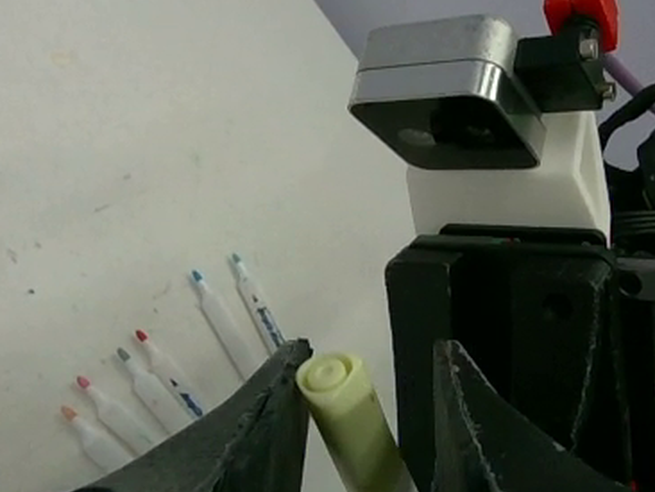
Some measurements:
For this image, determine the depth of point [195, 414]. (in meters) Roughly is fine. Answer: 0.38 m
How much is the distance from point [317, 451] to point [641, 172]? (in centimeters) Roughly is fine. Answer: 27 cm
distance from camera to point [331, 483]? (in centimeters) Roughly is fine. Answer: 42 cm
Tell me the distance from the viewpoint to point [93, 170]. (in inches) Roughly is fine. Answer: 17 in
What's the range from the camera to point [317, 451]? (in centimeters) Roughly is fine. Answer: 43 cm
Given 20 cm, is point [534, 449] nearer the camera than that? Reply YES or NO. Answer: YES
